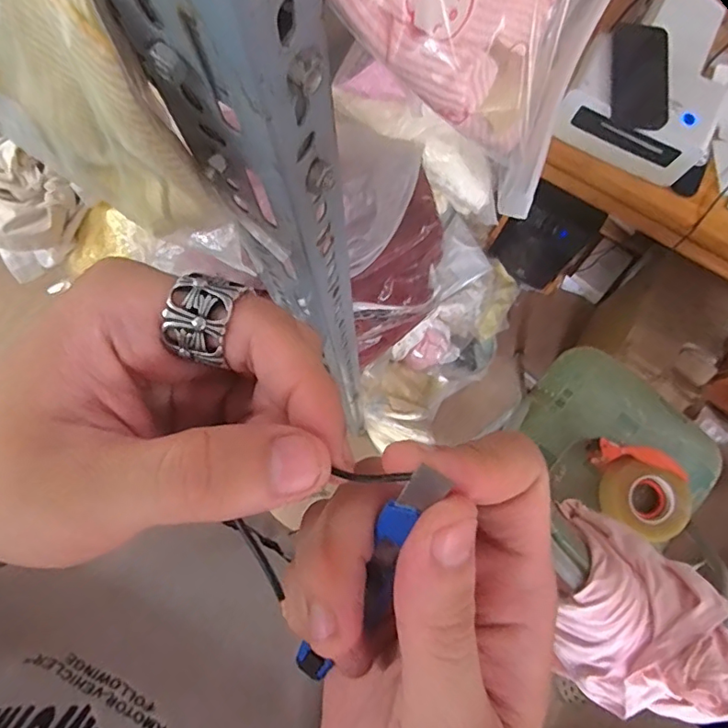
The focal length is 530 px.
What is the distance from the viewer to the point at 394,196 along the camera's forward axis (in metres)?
0.53

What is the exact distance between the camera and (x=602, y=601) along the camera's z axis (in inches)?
23.46

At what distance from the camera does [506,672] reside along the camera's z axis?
13.6 cm

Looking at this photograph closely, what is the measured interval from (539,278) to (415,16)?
134.6cm

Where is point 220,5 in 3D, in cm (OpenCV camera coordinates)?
(-3.8, -9.4, 13.8)

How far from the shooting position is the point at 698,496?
1.01 meters

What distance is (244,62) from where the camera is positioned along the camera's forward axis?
15.4 centimetres

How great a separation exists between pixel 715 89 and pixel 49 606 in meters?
1.02

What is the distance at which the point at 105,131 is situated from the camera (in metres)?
0.21

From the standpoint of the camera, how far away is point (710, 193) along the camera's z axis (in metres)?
0.86

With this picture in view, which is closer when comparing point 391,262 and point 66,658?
point 66,658

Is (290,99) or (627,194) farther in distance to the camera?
(627,194)

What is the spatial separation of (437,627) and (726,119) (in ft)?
3.52

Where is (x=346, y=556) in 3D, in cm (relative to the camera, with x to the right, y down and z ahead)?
(-0.5, 4.9, 13.4)

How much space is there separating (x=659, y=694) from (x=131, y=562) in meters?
0.59

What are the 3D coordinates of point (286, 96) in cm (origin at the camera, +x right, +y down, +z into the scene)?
(-2.6, -8.9, 17.6)

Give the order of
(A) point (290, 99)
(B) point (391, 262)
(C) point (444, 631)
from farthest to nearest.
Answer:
(B) point (391, 262) > (A) point (290, 99) > (C) point (444, 631)

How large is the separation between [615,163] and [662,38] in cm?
18.0

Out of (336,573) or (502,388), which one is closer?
(336,573)

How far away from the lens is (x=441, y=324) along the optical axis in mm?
1326

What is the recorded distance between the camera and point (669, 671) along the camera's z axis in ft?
1.86

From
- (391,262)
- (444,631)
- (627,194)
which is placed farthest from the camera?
(627,194)

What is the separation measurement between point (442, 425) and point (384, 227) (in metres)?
1.09
